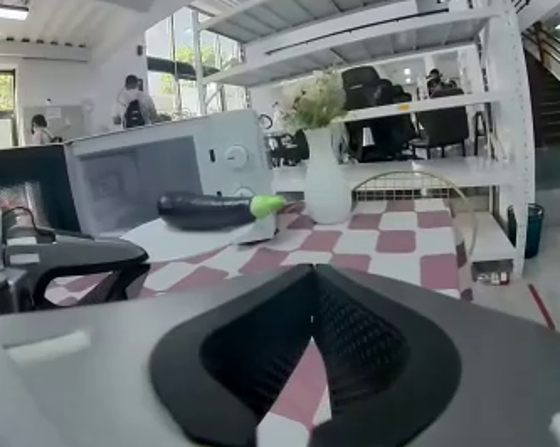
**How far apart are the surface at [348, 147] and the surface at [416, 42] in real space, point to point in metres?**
Around 1.046 meters.

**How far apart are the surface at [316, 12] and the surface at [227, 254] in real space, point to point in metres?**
Around 1.844 meters.

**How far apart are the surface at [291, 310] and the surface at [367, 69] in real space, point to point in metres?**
Around 1.972 meters.

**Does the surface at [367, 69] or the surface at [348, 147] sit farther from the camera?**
The surface at [348, 147].

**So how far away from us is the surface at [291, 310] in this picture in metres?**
Around 0.103 meters.

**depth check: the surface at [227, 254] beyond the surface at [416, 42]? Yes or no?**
No.

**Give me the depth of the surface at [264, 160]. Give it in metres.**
Around 0.443 meters.

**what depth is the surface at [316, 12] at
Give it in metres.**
Around 1.405 meters.

